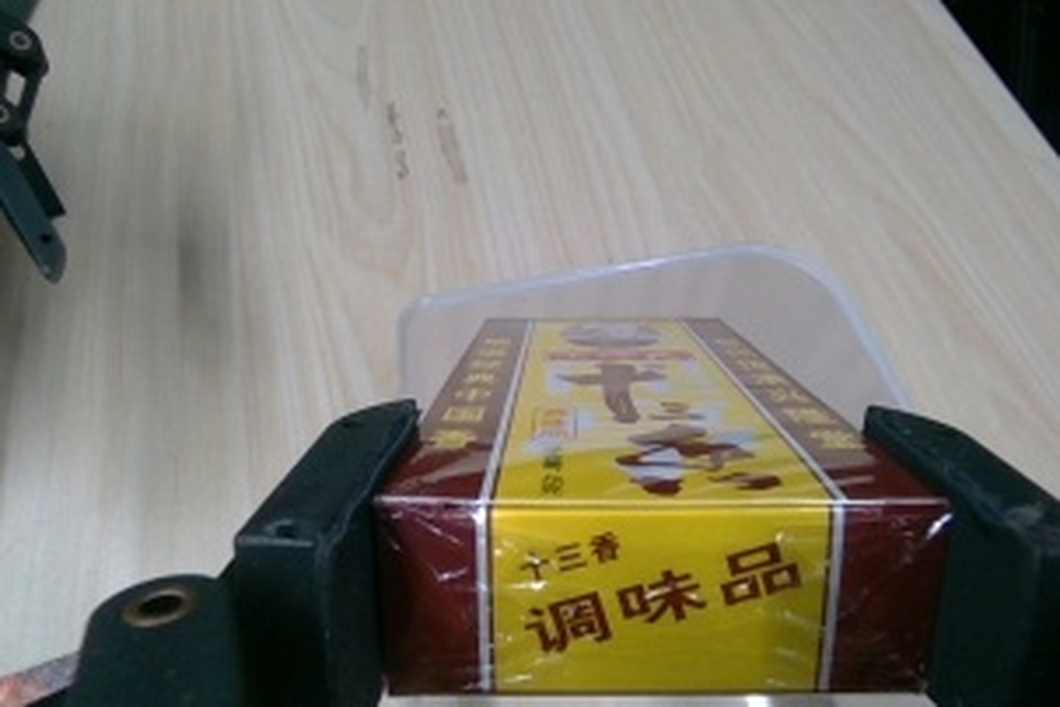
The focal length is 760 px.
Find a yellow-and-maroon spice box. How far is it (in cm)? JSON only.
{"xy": [659, 533], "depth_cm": 7.6}
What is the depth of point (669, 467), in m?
0.085
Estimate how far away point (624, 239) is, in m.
0.343
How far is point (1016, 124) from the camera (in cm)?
41.6
